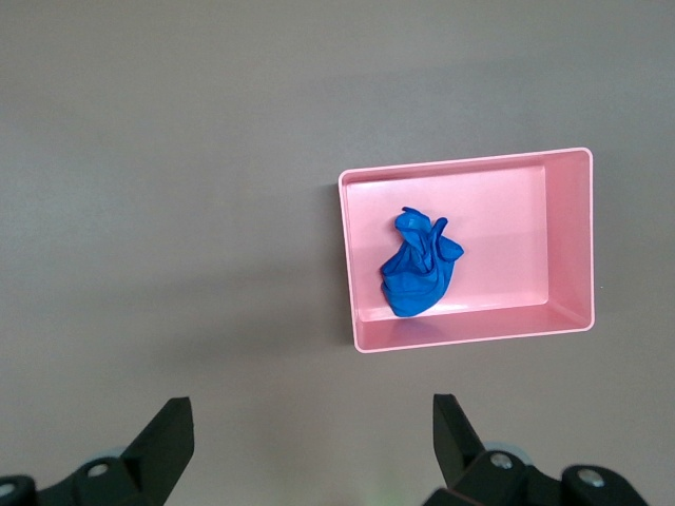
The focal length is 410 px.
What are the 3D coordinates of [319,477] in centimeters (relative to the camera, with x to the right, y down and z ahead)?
(-3.5, 37.4, 68.2)

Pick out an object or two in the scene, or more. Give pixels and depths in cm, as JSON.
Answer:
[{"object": "cloth wad", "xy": [419, 266], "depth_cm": 58.6}, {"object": "pink bin", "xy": [463, 338], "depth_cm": 55.5}]

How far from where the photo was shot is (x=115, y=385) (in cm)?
65.8

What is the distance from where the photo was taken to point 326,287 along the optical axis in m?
0.633

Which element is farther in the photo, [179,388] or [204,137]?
[179,388]

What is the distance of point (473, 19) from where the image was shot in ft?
1.879

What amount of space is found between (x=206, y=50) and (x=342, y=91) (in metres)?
0.203

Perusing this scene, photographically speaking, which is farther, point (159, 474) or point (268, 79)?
point (268, 79)

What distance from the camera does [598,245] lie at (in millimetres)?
621

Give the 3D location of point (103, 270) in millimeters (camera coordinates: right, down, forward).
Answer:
(-367, 24, 629)

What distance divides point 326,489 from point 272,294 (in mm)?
350

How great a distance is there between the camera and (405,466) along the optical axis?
679 mm

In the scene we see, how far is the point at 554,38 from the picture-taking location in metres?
0.576

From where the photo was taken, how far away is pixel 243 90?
1.930 feet

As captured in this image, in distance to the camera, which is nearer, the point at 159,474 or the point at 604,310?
the point at 159,474

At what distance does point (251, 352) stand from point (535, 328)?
423 millimetres

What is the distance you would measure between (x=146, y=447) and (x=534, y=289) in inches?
24.84

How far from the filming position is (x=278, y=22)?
0.574 meters
